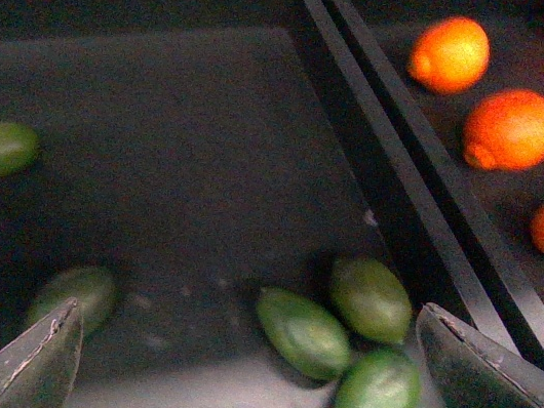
After going 13 cm forward, am I still short of the black divider at (x=399, y=178)? (Y/N)
Answer: Y
Tell me the sideways distance I'd have to cover to line up with the black divider at (x=399, y=178). In cm, please.
Answer: right by 17.7
